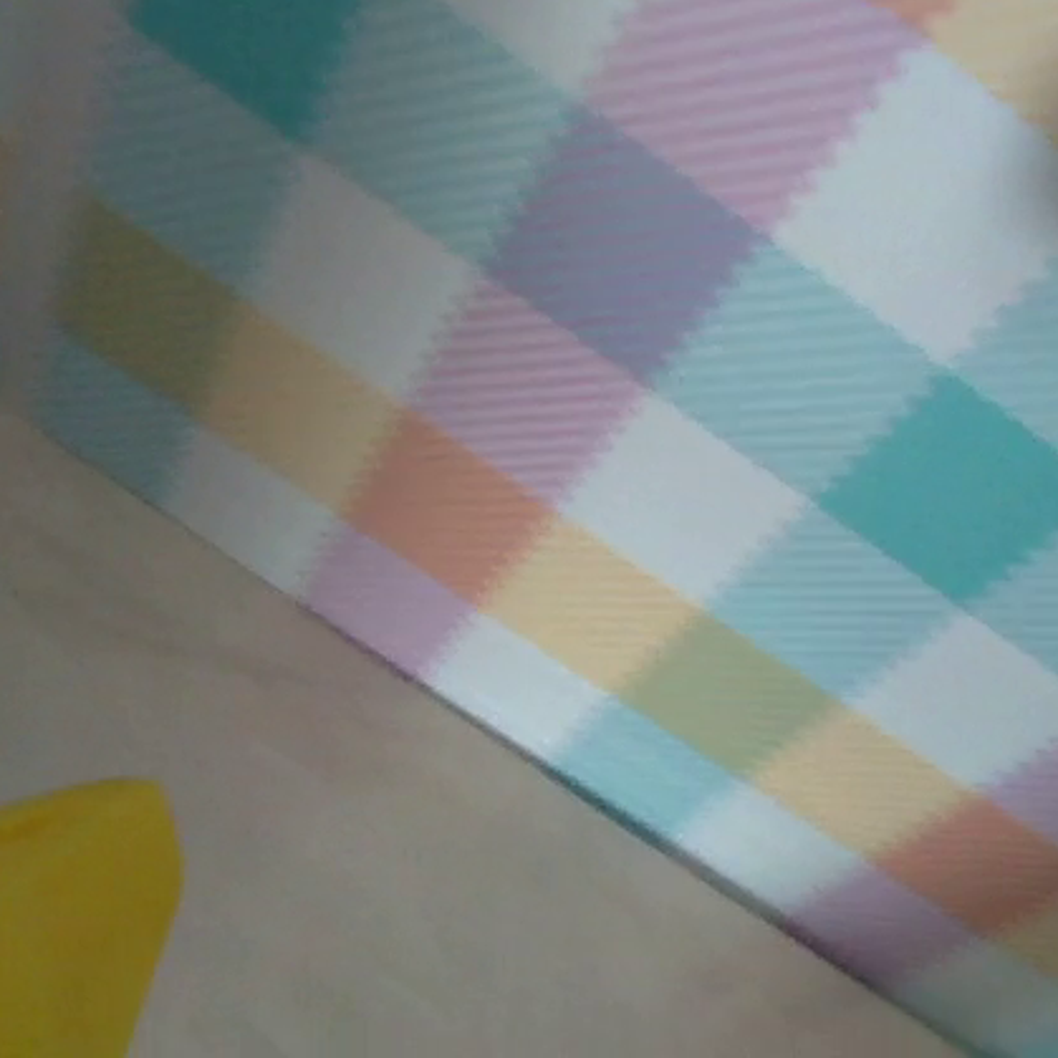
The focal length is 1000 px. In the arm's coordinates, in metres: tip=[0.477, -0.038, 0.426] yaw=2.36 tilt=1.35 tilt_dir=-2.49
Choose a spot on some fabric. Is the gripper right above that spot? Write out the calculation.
Fabric: at (829, 324)
Going straight down, the gripper lands: below the image
Error right in the image: about 0.129 m
Error up in the image: about 0.280 m
Image right, in the arm's axes = (cos(yaw), sin(yaw)) = (cos(2.36), sin(2.36)) = (-0.710, 0.704)
Image up, in the arm's axes = (-sin(yaw), cos(yaw)) = (-0.704, -0.710)
Move = error right * image right + error up * image up = 0.129 * (-0.710, 0.704) + 0.280 * (-0.704, -0.710) = (-0.289, -0.108) m
Target = tip + move = (0.477, -0.038) + (-0.289, -0.108) = (0.188, -0.146) m
Distance to move = sqrt((-0.289)^2 + (-0.108)^2) = 0.309 m
Lined up (within 0.02 m)? 0.309 >= 0.02, so no
